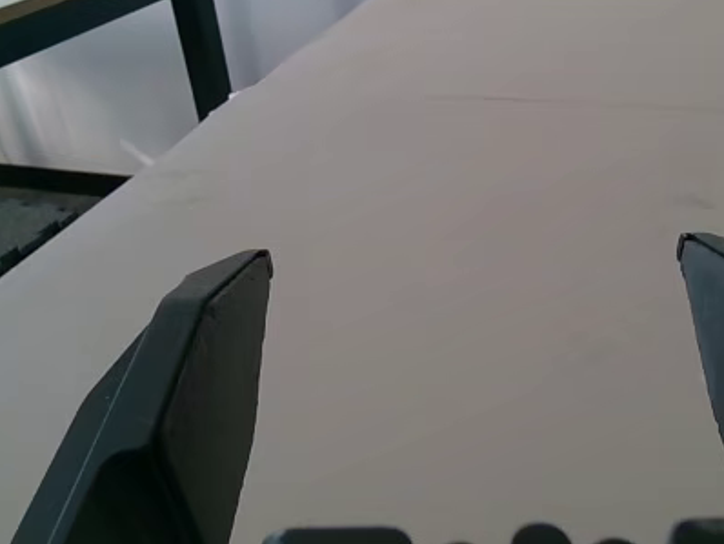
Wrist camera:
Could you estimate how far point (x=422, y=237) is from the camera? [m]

0.322 metres

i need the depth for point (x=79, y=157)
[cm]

223.1 centimetres

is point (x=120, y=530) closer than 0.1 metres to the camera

yes

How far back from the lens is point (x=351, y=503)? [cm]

20.8 centimetres

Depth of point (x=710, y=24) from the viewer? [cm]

53.3 centimetres

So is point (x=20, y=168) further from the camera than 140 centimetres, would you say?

yes

